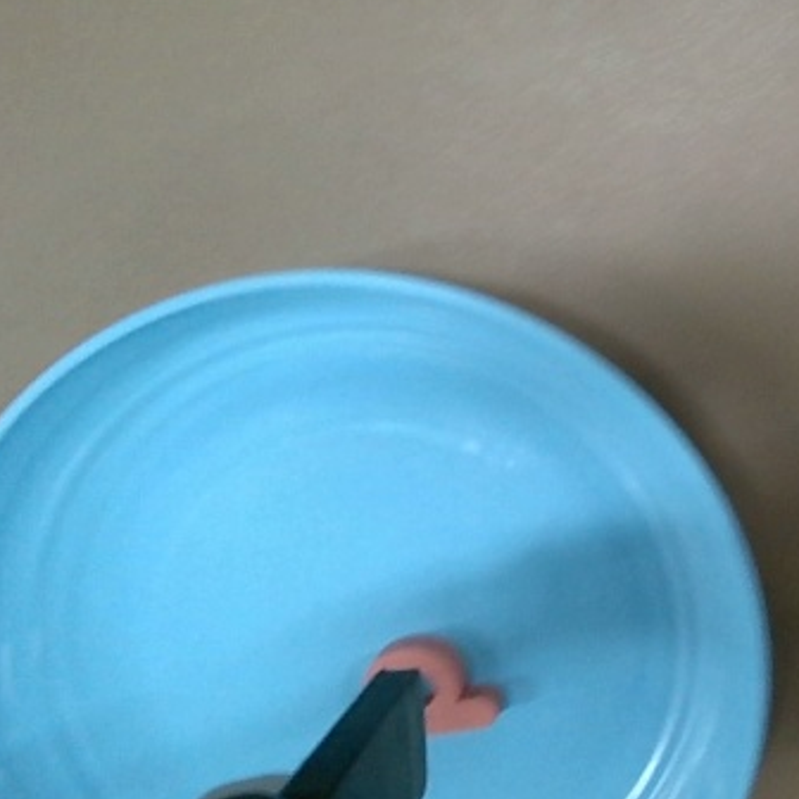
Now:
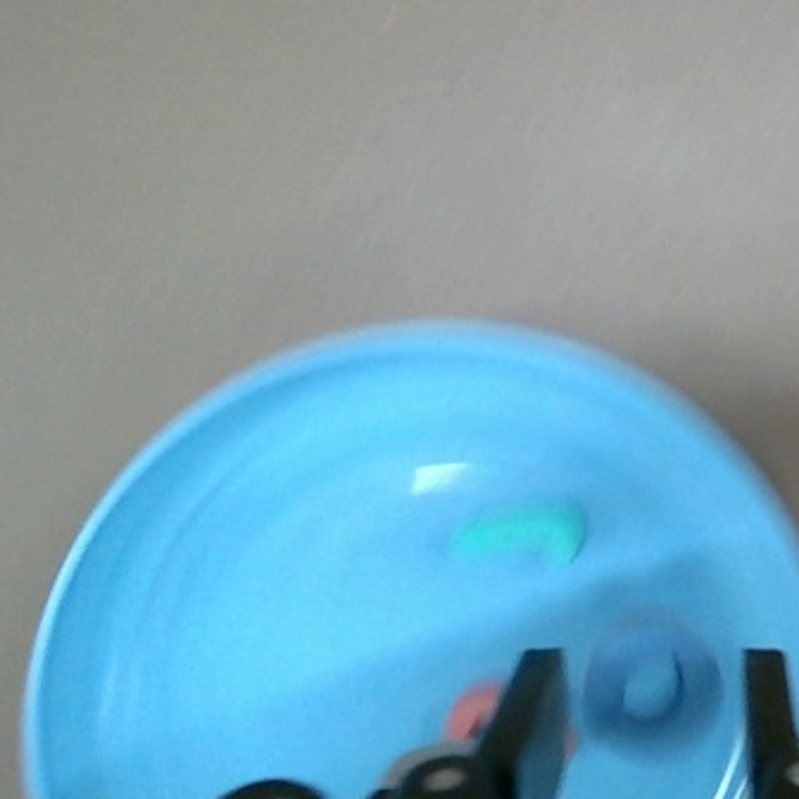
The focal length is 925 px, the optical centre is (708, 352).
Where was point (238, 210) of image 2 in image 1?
[109, 134]
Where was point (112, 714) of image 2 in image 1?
[11, 678]
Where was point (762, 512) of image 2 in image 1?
[694, 468]
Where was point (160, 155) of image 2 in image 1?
[14, 72]
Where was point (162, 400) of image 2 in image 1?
[44, 346]
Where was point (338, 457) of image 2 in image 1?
[234, 408]
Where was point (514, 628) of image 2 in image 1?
[430, 596]
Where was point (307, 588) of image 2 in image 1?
[213, 546]
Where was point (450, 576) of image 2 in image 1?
[364, 533]
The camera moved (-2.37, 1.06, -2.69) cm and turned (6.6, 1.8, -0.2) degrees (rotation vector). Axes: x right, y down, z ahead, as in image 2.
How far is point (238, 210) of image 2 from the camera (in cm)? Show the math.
Match in image 1: (109, 134)
Lens distortion: too large to triangulate
Depth ~ 24.3 cm
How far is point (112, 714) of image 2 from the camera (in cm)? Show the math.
Match in image 1: (11, 678)
Lens distortion: too large to triangulate
Depth ~ 23.0 cm
